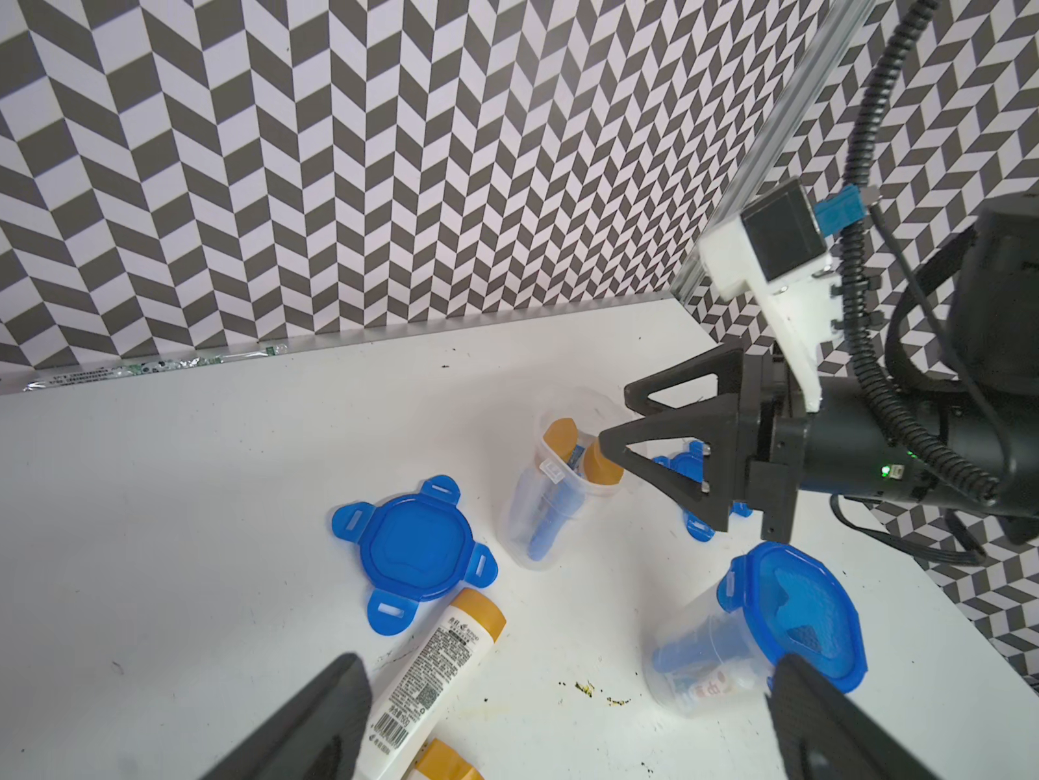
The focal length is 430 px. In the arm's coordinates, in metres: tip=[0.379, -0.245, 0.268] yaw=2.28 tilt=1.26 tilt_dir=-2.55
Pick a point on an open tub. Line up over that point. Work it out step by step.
Open tub: at (515, 520)
Going straight down, the gripper lands: below the picture
Offset right in the picture ≈ 0.041 m
Offset up in the picture ≈ 0.156 m
Picture right, in the arm's axes = (cos(yaw), sin(yaw)) = (cos(2.28), sin(2.28)) = (-0.651, 0.759)
Picture up, in the arm's axes = (-sin(yaw), cos(yaw)) = (-0.759, -0.651)
Move = offset right × picture right + offset up × picture up = 0.041 × (-0.651, 0.759) + 0.156 × (-0.759, -0.651) = (-0.145, -0.070) m
Goal = tip + move = (0.379, -0.245) + (-0.145, -0.070) = (0.234, -0.315) m
Distance to move = √((-0.145)² + (-0.070)²) = 0.161 m
Lined up to begin with (within 0.02 m)? 0.161 ≥ 0.02, so no
